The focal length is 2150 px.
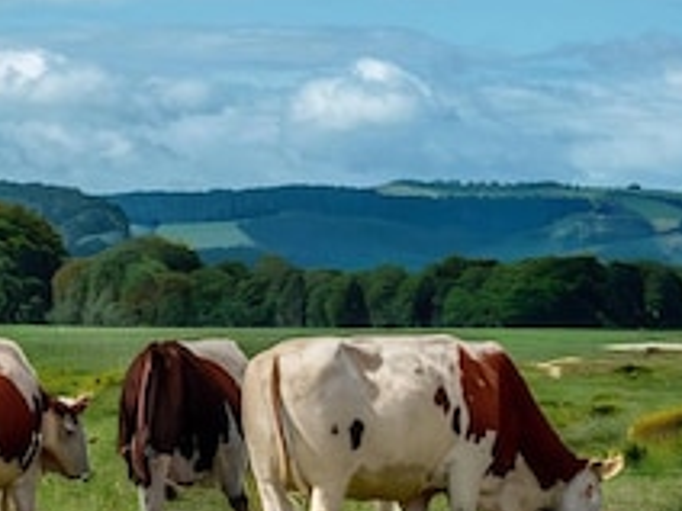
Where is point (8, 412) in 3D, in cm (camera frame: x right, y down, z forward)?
(-372, 176, 2377)

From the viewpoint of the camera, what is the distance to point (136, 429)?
89.3ft

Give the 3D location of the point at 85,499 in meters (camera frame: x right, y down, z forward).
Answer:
(-3.81, 3.65, 31.80)

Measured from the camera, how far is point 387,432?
21.6 meters

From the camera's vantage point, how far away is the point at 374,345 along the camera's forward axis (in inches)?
872

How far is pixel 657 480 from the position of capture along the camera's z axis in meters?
34.4

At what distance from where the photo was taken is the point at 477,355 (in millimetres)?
22900

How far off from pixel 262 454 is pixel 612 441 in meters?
19.8

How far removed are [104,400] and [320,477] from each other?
28.1 metres

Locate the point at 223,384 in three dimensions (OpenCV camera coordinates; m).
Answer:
(-1.59, 1.74, 29.05)

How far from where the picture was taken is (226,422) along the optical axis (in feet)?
93.7

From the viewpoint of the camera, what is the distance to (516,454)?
23492 millimetres

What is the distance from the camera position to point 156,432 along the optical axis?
91.0 ft

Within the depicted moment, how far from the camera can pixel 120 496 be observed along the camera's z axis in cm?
3217
